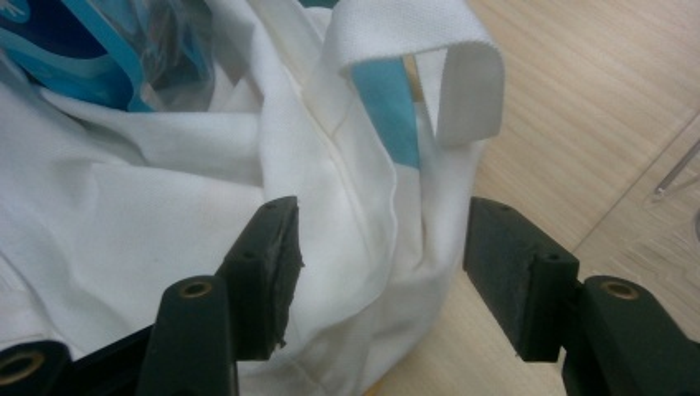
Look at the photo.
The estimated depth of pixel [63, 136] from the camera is 13.2 cm.
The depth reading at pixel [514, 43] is 20.6 cm.
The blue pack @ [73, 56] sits 11.6 cm from the camera.
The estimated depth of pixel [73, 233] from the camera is 15.5 cm.
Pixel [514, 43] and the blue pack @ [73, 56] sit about 21.1 cm from each other.
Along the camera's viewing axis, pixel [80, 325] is 14.8 cm out.
